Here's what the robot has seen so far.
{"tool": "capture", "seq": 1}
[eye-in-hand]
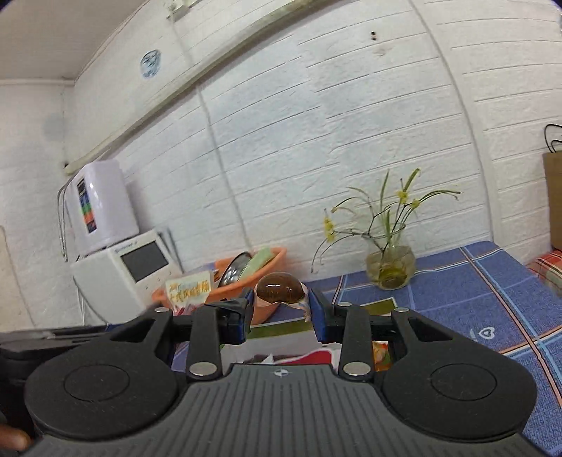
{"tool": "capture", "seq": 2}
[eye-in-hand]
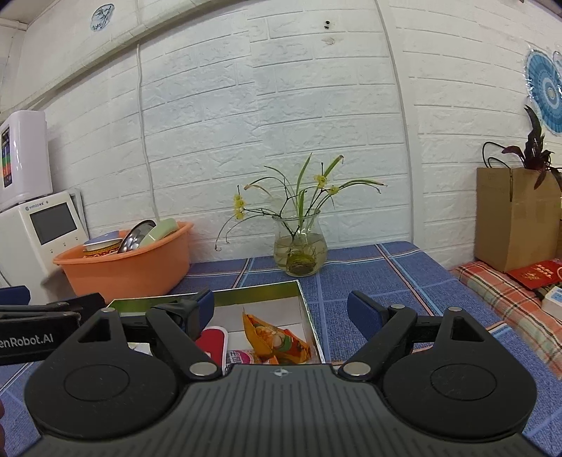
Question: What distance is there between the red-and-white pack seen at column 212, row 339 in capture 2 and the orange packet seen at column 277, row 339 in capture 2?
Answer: Approximately 66 mm.

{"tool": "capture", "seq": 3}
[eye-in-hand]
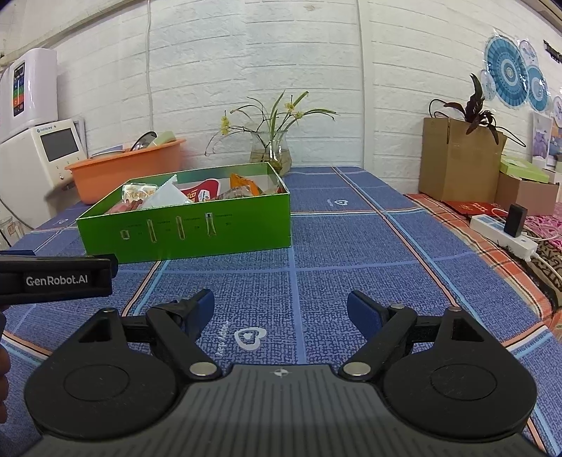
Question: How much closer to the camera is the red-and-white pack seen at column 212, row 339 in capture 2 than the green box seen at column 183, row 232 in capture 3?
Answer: 46 mm.

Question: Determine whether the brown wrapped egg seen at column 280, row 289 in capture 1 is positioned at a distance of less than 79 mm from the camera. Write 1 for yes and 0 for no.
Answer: 0

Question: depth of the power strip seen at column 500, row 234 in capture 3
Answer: Approximately 430 mm.

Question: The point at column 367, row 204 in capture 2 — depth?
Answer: Approximately 609 mm.

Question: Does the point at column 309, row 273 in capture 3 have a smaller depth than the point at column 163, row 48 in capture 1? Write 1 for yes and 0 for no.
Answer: 1

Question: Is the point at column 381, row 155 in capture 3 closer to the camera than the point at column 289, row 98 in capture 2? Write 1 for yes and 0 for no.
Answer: 0

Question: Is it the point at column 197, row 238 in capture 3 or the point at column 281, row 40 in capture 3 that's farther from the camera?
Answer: The point at column 281, row 40 in capture 3.

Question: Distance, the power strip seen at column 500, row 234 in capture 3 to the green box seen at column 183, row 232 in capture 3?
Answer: Approximately 615 mm.

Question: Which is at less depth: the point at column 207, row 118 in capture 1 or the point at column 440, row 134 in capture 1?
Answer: The point at column 440, row 134 in capture 1.

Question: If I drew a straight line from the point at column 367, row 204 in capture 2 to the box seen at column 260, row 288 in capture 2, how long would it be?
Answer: Approximately 389 mm.

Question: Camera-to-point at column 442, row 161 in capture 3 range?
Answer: Approximately 650 mm.

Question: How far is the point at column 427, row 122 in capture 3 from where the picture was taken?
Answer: Approximately 704 mm.

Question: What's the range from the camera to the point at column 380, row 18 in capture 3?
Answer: Approximately 583 mm.

